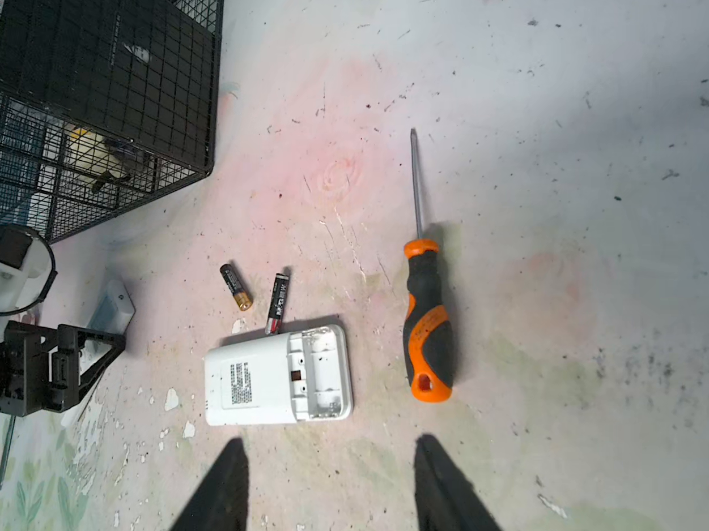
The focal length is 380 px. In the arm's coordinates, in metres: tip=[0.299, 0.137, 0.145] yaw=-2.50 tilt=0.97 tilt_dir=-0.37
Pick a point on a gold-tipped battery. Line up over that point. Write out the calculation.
Gold-tipped battery: at (230, 276)
Going straight down, the gripper lands at: (481, 409)
Offset right in the picture ≈ -0.187 m
Offset up in the picture ≈ 0.087 m
Picture right, in the arm's axes = (cos(yaw), sin(yaw)) = (cos(-2.50), sin(-2.50)) = (-0.801, -0.598)
Picture up, in the arm's axes = (-sin(yaw), cos(yaw)) = (0.598, -0.801)
Move = offset right × picture right + offset up × picture up = -0.187 × (-0.801, -0.598) + 0.087 × (0.598, -0.801) = (0.202, 0.042) m
Target = tip + move = (0.299, 0.137) + (0.202, 0.042) = (0.501, 0.179) m
Distance to move = √(0.202² + 0.042²) = 0.206 m
Lined up before moving (within 0.02 m)? 0.206 ≥ 0.02, so no
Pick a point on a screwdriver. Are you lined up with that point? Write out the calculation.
Screwdriver: at (427, 328)
Going straight down, the gripper lands at: (481, 409)
Offset right in the picture ≈ -0.015 m
Offset up in the picture ≈ 0.038 m
Picture right, in the arm's axes = (cos(yaw), sin(yaw)) = (cos(-2.50), sin(-2.50)) = (-0.801, -0.598)
Picture up, in the arm's axes = (-sin(yaw), cos(yaw)) = (0.598, -0.801)
Move = offset right × picture right + offset up × picture up = -0.015 × (-0.801, -0.598) + 0.038 × (0.598, -0.801) = (0.035, -0.021) m
Target = tip + move = (0.299, 0.137) + (0.035, -0.021) = (0.334, 0.116) m
Distance to move = √(0.035² + (-0.021)²) = 0.041 m
Lined up (within 0.02 m)? 0.041 ≥ 0.02, so no
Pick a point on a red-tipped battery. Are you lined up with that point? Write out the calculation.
Red-tipped battery: at (279, 290)
Going straight down, the gripper lands at: (481, 409)
Offset right in the picture ≈ -0.132 m
Offset up in the picture ≈ 0.070 m
Picture right, in the arm's axes = (cos(yaw), sin(yaw)) = (cos(-2.50), sin(-2.50)) = (-0.801, -0.598)
Picture up, in the arm's axes = (-sin(yaw), cos(yaw)) = (0.598, -0.801)
Move = offset right × picture right + offset up × picture up = -0.132 × (-0.801, -0.598) + 0.070 × (0.598, -0.801) = (0.148, 0.023) m
Target = tip + move = (0.299, 0.137) + (0.148, 0.023) = (0.447, 0.160) m
Distance to move = √(0.148² + 0.023²) = 0.150 m
Lined up (within 0.02 m)? 0.150 ≥ 0.02, so no
